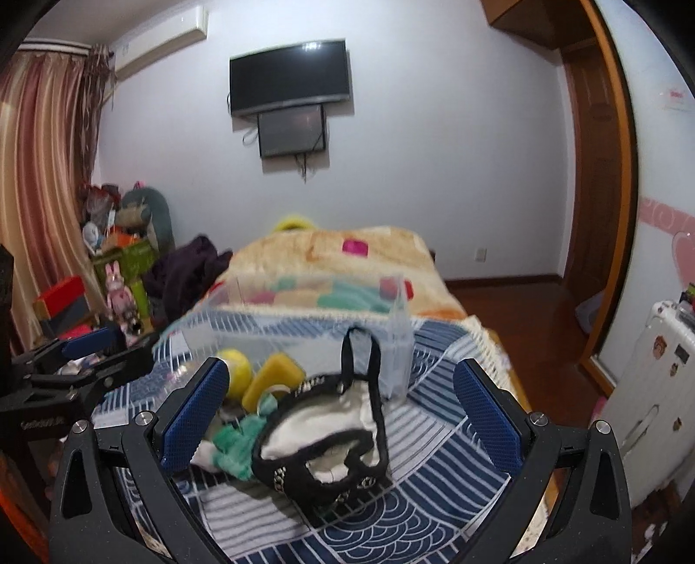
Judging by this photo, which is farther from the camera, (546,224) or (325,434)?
(546,224)

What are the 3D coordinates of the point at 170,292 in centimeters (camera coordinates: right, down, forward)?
(-56.7, 1.3, 77.4)

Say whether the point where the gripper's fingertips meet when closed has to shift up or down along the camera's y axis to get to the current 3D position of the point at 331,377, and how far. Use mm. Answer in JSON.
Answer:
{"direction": "down", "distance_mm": 38}

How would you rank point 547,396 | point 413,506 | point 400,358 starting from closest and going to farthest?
1. point 413,506
2. point 400,358
3. point 547,396

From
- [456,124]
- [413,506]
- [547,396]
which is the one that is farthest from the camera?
[456,124]

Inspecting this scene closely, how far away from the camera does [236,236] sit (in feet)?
5.471

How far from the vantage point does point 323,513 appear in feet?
0.476

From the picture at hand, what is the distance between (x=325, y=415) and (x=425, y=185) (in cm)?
161.2

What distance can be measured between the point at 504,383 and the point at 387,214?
1472 millimetres

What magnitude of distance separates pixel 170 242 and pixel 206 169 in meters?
0.567

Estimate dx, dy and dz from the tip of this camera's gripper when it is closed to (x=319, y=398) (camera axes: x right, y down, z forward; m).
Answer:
(-0.017, 0.052, 0.075)

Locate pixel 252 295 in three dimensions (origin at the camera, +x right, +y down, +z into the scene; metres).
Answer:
(-0.141, 0.011, 0.418)

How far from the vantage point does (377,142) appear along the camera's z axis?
1417mm

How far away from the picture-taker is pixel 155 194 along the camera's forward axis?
1441 millimetres

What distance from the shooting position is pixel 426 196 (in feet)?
5.090

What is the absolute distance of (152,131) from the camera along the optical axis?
4.325ft

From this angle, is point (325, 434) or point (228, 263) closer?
point (325, 434)

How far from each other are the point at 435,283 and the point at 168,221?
1.706 m

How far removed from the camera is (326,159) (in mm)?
1466

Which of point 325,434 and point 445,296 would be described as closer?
point 325,434

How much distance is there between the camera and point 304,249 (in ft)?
2.847

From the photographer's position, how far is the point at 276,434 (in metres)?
0.172

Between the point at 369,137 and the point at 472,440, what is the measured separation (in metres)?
1.595

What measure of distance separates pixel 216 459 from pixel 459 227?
1799mm

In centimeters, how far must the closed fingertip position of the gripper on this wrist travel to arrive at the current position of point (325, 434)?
8.6

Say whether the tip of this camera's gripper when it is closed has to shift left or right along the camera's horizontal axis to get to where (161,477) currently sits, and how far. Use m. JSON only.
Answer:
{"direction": "left", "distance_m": 0.044}

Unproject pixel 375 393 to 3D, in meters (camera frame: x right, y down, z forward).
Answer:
(0.031, 0.090, 0.217)
